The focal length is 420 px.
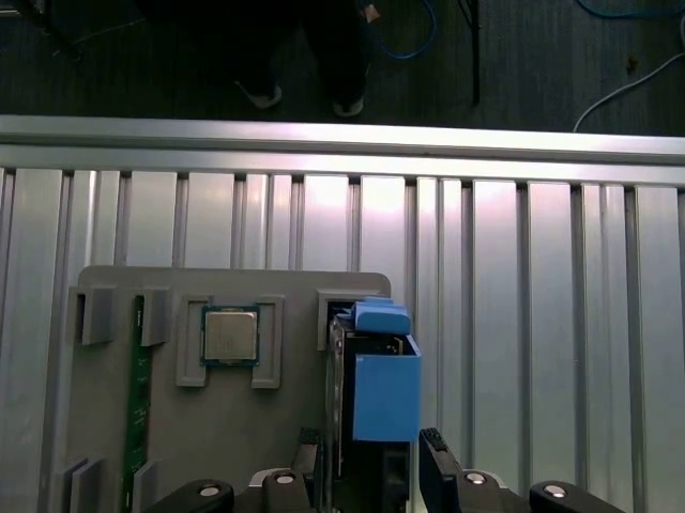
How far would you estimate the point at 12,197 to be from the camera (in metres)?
0.287

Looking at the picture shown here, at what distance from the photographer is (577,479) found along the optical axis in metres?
0.286

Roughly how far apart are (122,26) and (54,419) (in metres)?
1.231

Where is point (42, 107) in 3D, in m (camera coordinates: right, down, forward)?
(-0.815, -0.418, 1.134)

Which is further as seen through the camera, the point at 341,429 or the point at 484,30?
the point at 484,30

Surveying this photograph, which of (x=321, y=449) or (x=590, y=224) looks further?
(x=590, y=224)

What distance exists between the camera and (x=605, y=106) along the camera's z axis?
3.899 feet

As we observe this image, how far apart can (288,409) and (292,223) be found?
0.407ft

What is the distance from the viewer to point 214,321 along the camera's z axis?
0.868 feet

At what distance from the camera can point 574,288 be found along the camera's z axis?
29.8cm

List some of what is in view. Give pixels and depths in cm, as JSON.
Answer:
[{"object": "processor chip", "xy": [231, 337], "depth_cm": 26.4}, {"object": "green memory strip", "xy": [136, 397], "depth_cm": 25.3}]

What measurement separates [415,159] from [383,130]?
31mm

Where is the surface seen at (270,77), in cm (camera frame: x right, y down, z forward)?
(-17.6, -44.7, 102.3)

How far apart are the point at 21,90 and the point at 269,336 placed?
4.275ft

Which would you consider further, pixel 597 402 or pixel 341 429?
pixel 597 402

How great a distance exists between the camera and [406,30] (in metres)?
1.183

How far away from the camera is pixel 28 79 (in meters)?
1.140

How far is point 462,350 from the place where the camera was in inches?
11.44
